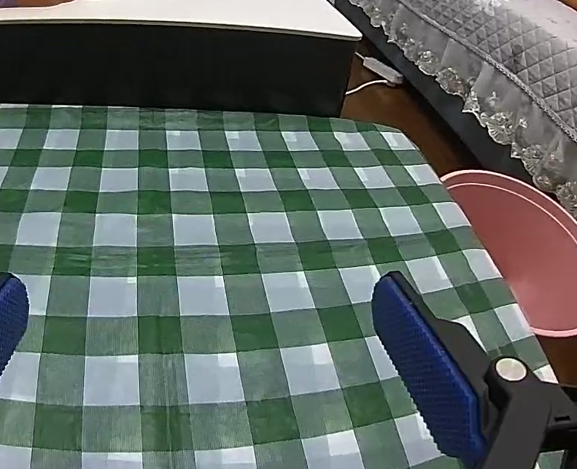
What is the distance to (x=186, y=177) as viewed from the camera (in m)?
0.37

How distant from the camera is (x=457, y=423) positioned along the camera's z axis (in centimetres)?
7.7

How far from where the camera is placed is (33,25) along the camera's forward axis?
331 millimetres

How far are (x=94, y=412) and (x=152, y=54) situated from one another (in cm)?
31.7

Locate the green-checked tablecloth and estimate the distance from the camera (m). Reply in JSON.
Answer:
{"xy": [201, 230], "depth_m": 0.328}

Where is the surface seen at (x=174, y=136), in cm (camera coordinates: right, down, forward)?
(-10.7, -9.2, 40.8)

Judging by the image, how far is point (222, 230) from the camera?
0.33 meters

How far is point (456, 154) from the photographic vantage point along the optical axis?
1.11 metres

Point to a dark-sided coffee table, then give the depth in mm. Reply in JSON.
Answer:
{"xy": [92, 54], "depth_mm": 366}

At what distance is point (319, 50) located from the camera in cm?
41.8

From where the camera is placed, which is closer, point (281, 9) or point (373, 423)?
point (373, 423)

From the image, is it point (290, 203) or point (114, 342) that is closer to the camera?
point (114, 342)

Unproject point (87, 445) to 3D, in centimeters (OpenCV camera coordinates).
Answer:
(-9.6, 11.5, 19.9)

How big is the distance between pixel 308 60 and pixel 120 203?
0.23m

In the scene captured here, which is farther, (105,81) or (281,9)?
(281,9)

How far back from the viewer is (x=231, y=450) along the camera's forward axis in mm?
219

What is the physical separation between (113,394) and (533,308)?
0.53 meters

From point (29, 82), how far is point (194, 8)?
0.605 feet

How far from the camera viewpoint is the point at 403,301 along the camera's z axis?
4.15 inches
